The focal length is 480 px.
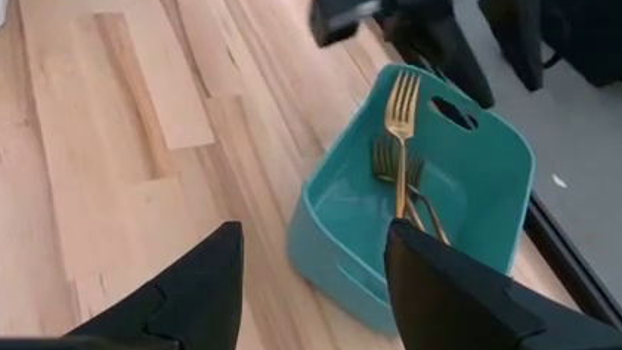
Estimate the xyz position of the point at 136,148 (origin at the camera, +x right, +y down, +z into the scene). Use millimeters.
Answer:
(-142, -22, 379)

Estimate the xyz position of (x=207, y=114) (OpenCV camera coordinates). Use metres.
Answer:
(-0.093, -0.054, 0.422)

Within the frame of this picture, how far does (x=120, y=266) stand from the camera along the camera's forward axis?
323mm

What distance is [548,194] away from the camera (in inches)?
70.62

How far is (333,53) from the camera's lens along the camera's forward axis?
1.731 ft

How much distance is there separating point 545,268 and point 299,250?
247mm

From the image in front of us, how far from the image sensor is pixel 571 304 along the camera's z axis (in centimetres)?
43.4

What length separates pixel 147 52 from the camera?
442mm

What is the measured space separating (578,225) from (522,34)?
1.695 m

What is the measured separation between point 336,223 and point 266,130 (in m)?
0.107

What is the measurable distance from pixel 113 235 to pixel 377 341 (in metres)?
0.205

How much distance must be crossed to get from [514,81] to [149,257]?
211.3 cm

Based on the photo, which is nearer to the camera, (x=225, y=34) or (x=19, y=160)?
(x=19, y=160)

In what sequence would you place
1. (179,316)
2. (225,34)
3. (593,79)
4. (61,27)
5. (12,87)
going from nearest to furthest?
(179,316), (12,87), (61,27), (225,34), (593,79)

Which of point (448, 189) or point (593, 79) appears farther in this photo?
point (593, 79)

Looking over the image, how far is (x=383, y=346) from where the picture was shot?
1.167 ft

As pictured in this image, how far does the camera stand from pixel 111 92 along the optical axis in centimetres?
40.2

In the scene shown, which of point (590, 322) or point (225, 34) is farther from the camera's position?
point (225, 34)

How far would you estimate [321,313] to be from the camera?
0.353m

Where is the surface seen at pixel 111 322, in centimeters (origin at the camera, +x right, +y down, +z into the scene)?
(-2.6, 1.9, 6.0)

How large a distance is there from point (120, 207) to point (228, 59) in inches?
7.68

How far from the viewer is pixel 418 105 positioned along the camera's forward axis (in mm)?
435

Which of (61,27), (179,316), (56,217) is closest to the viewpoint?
(179,316)
